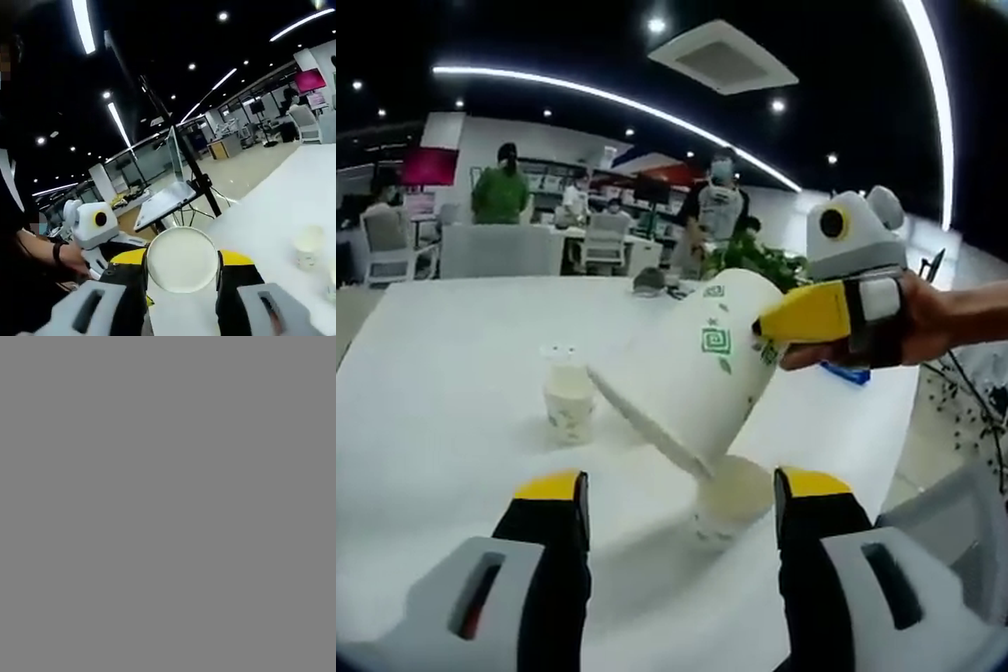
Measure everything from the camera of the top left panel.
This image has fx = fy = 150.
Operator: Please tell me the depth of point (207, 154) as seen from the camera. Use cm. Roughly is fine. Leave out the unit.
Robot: 541
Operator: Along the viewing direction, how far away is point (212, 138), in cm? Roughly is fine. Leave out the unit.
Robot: 515
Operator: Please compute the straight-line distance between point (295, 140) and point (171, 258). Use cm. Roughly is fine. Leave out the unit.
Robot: 381
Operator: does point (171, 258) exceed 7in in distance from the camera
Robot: No
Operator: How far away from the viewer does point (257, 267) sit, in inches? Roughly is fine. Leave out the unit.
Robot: 9
